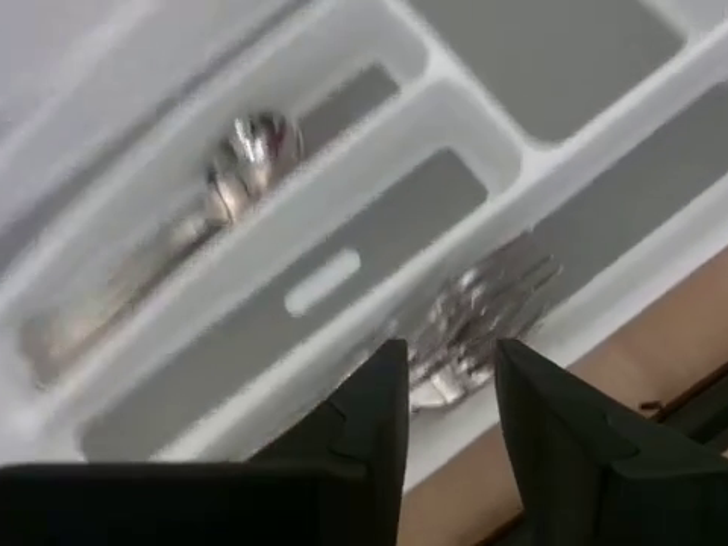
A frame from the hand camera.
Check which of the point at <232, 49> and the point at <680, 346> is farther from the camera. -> The point at <232, 49>
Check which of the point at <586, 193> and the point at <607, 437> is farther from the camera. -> The point at <586, 193>
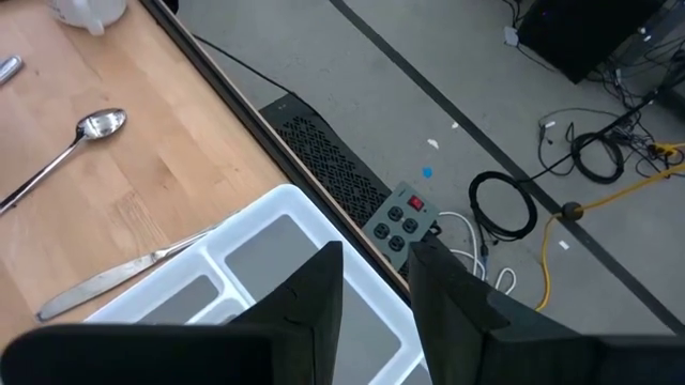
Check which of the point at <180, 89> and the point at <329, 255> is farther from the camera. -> The point at <180, 89>
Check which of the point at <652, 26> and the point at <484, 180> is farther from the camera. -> The point at <652, 26>
